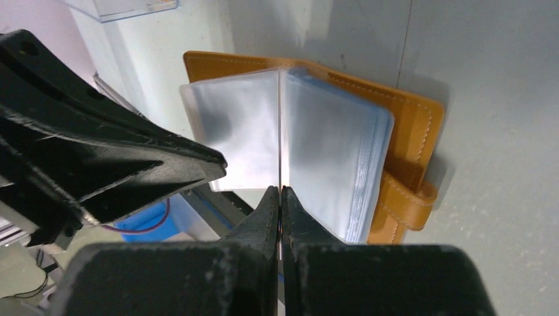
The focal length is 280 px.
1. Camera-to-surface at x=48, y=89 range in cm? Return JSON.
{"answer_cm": 13.6}
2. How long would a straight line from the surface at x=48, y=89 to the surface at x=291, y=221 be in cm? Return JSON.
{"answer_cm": 13.6}
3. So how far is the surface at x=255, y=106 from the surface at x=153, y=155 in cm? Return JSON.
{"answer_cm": 6.2}
